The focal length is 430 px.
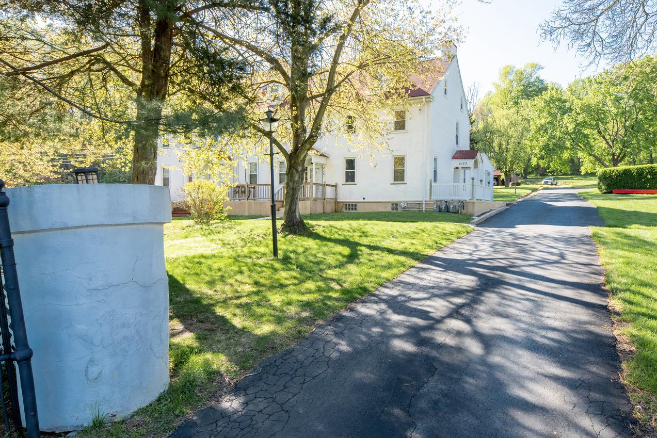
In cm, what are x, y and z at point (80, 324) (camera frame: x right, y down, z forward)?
(-188, 82, 354)

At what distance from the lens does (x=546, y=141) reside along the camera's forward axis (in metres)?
43.9

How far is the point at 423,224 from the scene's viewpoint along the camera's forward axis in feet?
50.0

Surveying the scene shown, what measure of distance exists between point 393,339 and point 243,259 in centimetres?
556

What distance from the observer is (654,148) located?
41796mm

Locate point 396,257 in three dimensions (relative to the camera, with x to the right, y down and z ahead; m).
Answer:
(1.62, 0.90, 9.69)

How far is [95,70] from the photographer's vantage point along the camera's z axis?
6.95 metres

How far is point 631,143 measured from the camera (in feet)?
127

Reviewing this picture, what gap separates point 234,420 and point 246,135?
493 cm

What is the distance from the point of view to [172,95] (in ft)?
21.8

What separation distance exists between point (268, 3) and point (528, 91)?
66.0 meters

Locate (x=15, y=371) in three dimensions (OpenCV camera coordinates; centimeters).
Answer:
(-230, 114, 347)

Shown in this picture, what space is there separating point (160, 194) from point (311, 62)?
4.22 m

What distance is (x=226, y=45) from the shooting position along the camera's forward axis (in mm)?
5775

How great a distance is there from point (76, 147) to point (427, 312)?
594cm

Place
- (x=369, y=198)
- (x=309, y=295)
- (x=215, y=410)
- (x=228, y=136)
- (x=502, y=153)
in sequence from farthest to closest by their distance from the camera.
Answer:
(x=502, y=153) > (x=369, y=198) > (x=309, y=295) > (x=228, y=136) > (x=215, y=410)

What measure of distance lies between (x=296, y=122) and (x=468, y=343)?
30.7 ft

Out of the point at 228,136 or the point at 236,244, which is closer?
the point at 228,136

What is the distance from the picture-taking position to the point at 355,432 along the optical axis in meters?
3.27

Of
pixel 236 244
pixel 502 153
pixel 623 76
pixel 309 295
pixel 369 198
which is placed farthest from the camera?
pixel 502 153

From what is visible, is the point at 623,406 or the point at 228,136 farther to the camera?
the point at 228,136

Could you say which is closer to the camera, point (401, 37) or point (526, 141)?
point (401, 37)

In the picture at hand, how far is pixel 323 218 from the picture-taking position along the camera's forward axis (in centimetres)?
1915
